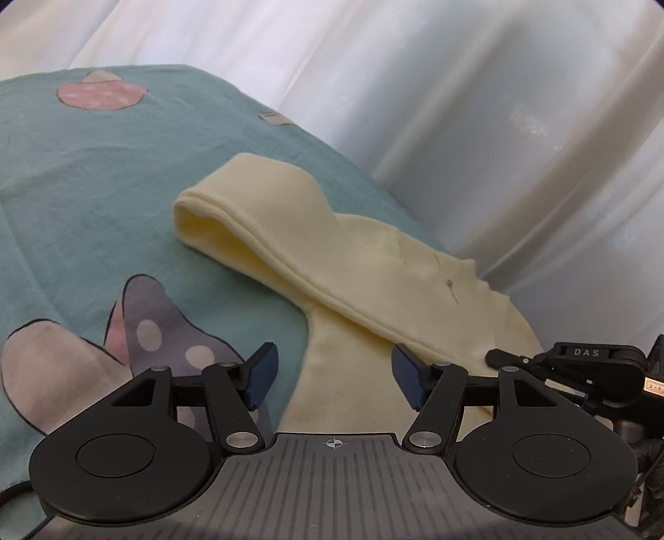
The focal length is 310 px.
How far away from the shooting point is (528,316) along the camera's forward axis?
20.10 inches

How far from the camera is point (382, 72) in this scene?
39.4 centimetres

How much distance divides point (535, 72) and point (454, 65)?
12.3cm

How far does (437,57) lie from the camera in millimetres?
353

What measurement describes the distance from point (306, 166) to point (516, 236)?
323mm

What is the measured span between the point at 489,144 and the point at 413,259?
0.749 feet

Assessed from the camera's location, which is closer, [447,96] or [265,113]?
[447,96]

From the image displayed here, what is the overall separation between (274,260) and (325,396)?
3.19 inches

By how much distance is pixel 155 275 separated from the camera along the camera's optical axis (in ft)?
0.50

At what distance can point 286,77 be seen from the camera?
44.1 centimetres

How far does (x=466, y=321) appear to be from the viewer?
296mm

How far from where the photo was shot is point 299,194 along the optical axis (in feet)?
0.71

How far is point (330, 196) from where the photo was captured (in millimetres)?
336

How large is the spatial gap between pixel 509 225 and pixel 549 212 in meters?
0.07

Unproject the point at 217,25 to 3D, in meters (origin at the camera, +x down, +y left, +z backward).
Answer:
(-0.449, 0.208, -0.405)

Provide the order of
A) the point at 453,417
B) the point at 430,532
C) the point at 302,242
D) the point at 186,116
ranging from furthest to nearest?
the point at 186,116, the point at 302,242, the point at 453,417, the point at 430,532

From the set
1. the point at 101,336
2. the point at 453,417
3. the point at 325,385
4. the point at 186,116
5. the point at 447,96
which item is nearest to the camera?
the point at 453,417

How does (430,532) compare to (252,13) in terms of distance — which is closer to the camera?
(430,532)

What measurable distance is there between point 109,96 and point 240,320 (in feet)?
1.03

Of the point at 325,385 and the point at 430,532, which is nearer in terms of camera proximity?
the point at 430,532

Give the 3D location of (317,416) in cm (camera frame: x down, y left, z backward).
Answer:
(7.2, 0.8, -14.7)

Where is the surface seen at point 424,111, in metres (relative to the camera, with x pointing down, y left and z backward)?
(-0.236, -0.135, -0.400)

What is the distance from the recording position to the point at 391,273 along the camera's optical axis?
26.4 cm
